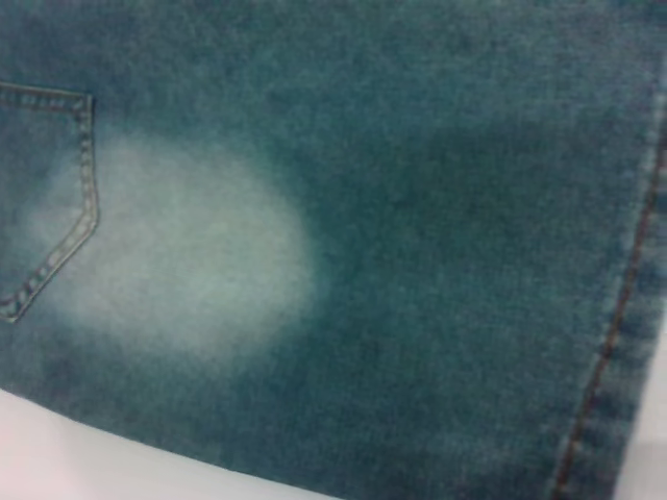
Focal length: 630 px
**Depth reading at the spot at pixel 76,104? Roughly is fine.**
Approximately 26 centimetres.

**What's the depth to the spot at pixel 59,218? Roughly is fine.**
Close to 25 centimetres.

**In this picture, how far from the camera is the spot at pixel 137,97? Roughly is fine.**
24 centimetres, roughly.

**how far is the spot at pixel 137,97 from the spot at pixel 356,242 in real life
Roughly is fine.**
The distance is about 11 centimetres.

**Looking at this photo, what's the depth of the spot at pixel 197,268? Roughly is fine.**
22 centimetres from the camera.

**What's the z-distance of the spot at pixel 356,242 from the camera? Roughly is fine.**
Estimated at 20 centimetres.

